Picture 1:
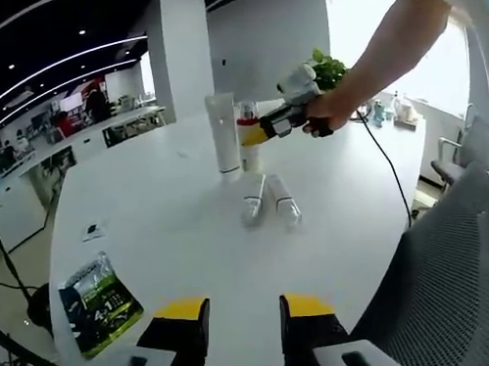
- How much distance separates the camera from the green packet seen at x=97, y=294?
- About 7.8 inches.
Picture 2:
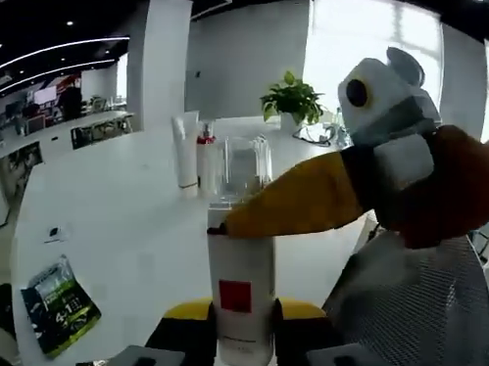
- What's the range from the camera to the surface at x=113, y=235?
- About 12.1 inches.
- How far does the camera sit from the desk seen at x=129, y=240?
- About 11.9 inches.
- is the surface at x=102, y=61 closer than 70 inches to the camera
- No.
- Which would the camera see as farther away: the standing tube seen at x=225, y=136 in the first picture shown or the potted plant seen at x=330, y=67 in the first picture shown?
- The potted plant.
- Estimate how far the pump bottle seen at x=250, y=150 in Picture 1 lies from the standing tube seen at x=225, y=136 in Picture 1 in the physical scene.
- About 2.6 inches.
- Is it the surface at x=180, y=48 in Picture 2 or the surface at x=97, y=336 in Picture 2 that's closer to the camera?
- The surface at x=97, y=336 in Picture 2.
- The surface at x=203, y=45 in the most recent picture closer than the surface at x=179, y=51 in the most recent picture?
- No.
